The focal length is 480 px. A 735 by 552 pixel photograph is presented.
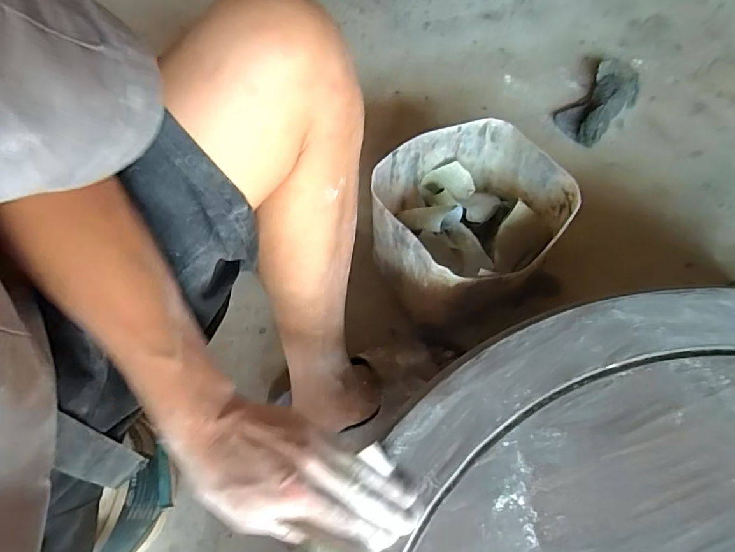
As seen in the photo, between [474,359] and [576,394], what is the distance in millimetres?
89

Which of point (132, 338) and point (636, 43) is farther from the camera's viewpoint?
point (636, 43)

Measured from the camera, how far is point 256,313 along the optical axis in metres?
0.710

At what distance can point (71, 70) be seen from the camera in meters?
0.199

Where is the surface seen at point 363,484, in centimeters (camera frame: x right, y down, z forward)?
(-0.3, 15.7, 36.4)

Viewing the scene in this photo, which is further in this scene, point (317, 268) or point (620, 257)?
point (620, 257)

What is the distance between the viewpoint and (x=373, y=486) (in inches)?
14.44

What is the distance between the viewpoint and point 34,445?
249 millimetres

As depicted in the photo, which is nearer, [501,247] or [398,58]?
[501,247]

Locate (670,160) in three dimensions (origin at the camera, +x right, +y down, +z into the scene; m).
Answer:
(0.491, -0.186, 0.778)

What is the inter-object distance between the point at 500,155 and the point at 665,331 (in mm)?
325

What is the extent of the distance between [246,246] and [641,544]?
381mm

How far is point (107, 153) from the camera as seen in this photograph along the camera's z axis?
22.4 cm

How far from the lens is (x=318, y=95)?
34.6 centimetres

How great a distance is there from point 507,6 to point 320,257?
2.481 ft

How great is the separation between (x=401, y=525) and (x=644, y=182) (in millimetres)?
663

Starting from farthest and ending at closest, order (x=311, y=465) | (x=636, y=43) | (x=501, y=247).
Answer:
(x=636, y=43), (x=501, y=247), (x=311, y=465)

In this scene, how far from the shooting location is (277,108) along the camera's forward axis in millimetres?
340

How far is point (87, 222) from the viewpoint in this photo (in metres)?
0.276

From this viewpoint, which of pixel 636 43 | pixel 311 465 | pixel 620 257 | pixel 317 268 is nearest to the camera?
pixel 311 465

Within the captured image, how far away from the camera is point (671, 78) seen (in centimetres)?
83.4

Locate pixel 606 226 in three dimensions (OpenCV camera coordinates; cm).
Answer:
(35.9, -7.4, 72.3)

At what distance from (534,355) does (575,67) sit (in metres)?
0.665
